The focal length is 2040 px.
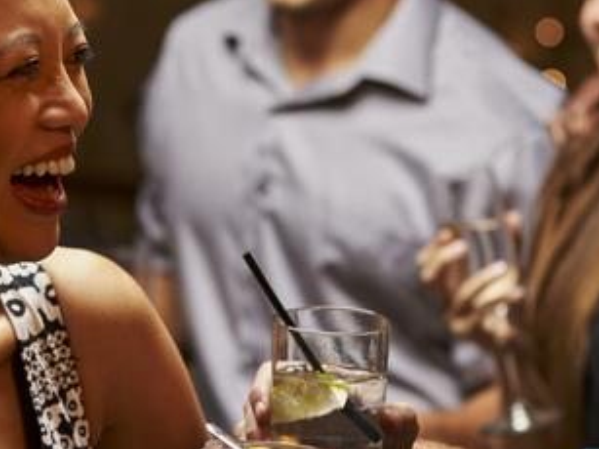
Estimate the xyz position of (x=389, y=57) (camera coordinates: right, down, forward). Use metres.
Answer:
(0.19, -0.36, 4.40)

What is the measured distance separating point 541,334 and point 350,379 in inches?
57.1

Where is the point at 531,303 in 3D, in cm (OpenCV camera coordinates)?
(40, 14, 351)

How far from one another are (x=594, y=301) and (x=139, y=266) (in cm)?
136

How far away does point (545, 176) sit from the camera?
12.4 feet

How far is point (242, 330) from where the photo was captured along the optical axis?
4.40m

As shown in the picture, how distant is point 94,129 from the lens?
18.3 ft

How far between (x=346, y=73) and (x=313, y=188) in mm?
266

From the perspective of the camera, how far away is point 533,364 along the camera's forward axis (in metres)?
3.47

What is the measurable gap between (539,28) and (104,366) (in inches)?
130

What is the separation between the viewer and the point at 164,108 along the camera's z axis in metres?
4.61

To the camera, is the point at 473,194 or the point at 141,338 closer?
the point at 141,338

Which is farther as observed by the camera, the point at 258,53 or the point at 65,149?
the point at 258,53

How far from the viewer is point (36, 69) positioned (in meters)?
2.05

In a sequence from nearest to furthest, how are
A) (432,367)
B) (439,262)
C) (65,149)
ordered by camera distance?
(65,149) < (439,262) < (432,367)

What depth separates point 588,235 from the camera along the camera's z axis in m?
3.53

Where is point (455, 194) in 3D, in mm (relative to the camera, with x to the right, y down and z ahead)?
(330, -64, 4303)

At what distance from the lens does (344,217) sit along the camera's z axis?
14.1 ft

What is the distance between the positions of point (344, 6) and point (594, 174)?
3.40 ft

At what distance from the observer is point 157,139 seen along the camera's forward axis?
181 inches

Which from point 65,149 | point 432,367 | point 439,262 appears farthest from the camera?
point 432,367

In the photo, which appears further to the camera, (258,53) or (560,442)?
(258,53)

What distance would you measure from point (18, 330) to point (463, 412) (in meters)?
1.86
